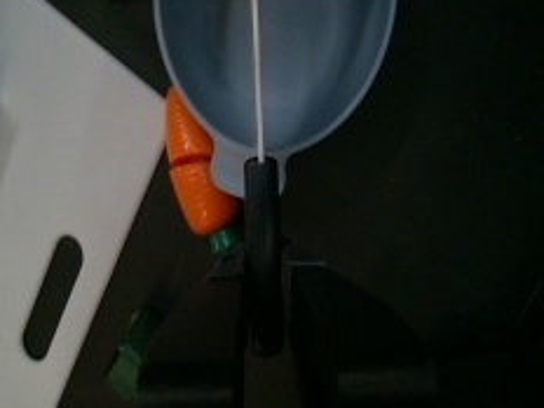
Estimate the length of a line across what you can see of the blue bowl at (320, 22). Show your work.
True size ≈ 10.9 cm
Edges: (162, 56), (383, 56)
Apparent size = 383 − 162 = 221 px
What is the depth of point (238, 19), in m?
0.229
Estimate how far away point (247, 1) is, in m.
0.227
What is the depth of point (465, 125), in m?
0.223
